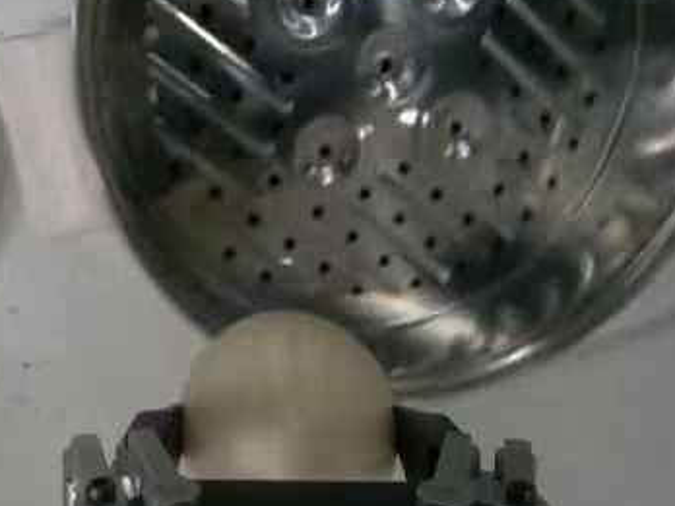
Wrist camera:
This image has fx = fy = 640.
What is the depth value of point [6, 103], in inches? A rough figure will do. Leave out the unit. 10
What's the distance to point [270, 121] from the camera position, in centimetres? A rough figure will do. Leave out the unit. 32
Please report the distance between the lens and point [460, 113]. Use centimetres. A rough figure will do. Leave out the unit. 35
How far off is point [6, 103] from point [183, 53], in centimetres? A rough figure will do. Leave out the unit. 9
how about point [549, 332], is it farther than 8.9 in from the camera Yes.
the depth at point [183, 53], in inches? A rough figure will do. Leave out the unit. 12
